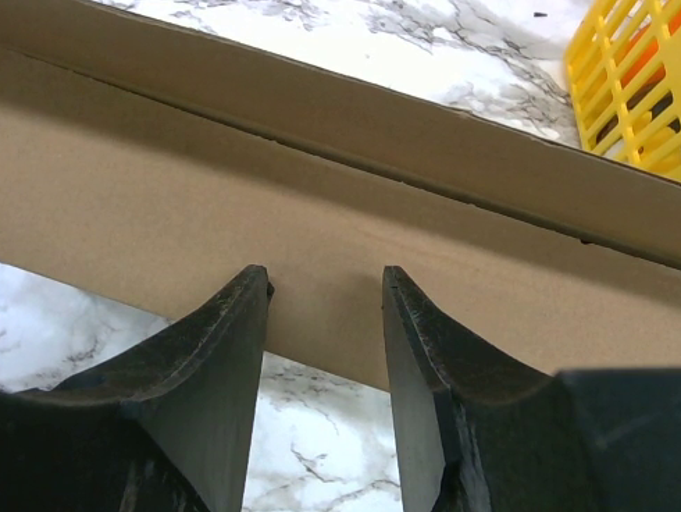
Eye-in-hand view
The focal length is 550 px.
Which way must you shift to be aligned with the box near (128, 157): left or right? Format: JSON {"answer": "left"}
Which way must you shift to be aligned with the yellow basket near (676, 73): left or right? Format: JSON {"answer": "right"}
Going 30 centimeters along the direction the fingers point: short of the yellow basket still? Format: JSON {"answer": false}
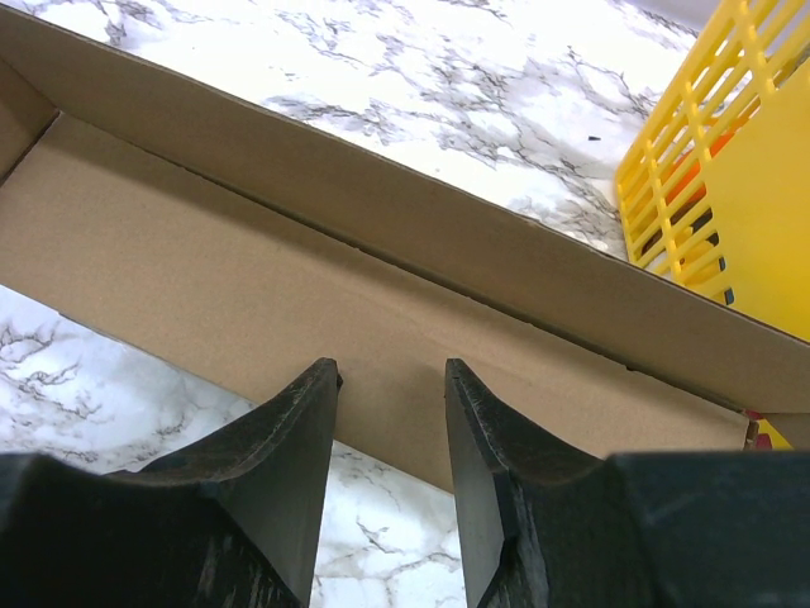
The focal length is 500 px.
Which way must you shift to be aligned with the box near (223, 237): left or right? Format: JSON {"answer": "left"}
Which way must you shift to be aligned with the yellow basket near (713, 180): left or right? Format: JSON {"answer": "right"}
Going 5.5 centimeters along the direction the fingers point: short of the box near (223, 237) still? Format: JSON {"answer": false}
